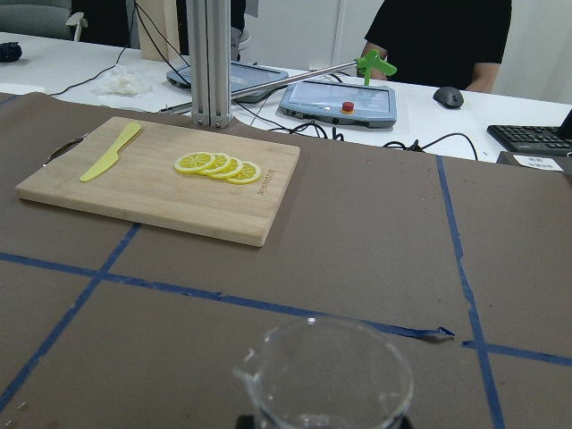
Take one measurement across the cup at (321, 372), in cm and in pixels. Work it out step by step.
True size: about 15.4 cm
Edges: (233, 372), (411, 372)
Apparent size = 411 - 233 = 178 px
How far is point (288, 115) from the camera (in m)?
1.047
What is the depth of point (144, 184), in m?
0.551
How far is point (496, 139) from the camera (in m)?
1.025
